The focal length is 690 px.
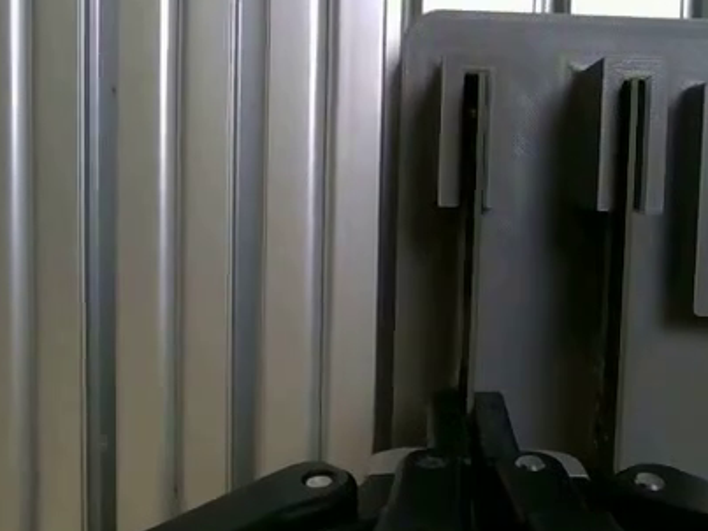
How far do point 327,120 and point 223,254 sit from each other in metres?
0.05

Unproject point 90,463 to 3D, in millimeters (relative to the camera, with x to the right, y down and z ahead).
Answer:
(-73, 55, 201)

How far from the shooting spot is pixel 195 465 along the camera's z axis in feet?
0.65

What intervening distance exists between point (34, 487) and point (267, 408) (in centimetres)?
6.9

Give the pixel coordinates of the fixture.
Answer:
(538, 306)

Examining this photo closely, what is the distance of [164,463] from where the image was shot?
7.80 inches

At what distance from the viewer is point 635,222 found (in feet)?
0.57

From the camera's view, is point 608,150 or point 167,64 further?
point 167,64

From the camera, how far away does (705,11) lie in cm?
17.7

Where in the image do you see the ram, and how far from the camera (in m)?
[468,273], 0.173 m

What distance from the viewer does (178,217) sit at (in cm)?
19.3

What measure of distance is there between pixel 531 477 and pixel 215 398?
110 mm

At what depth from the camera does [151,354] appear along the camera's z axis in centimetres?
19.6

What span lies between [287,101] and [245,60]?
16 mm

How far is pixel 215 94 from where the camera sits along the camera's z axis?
0.616ft

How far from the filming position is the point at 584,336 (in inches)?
7.04

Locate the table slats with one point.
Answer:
(116, 148)

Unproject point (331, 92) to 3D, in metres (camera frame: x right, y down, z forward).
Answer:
(-0.006, -0.047, 0.186)

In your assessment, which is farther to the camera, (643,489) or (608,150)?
(608,150)
